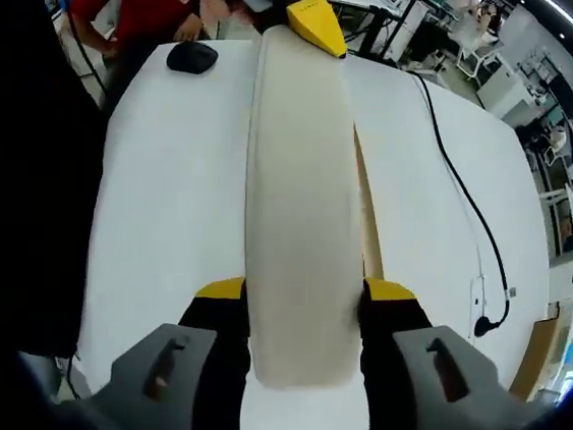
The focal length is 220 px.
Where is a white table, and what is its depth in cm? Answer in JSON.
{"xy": [176, 212], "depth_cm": 20.0}
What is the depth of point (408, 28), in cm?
132.2
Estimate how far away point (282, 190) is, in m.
0.103
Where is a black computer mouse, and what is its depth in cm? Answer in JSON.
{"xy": [190, 57], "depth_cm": 26.7}
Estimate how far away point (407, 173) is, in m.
0.279
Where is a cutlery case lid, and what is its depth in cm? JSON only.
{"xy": [302, 202], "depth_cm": 10.3}
